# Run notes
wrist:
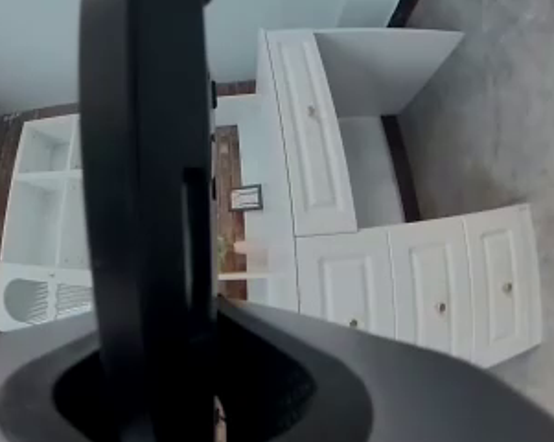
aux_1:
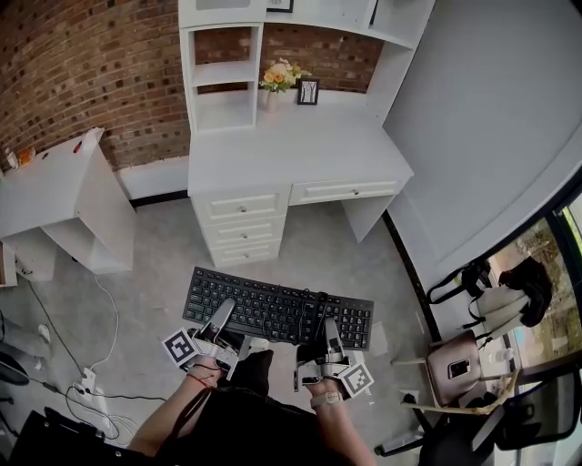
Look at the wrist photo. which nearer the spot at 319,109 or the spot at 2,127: The spot at 319,109.
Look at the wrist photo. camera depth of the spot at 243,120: 1204 mm.
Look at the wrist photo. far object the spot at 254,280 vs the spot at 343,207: The spot at 254,280.
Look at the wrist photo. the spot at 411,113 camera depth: 1232 mm.
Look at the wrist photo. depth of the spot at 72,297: 822 mm.
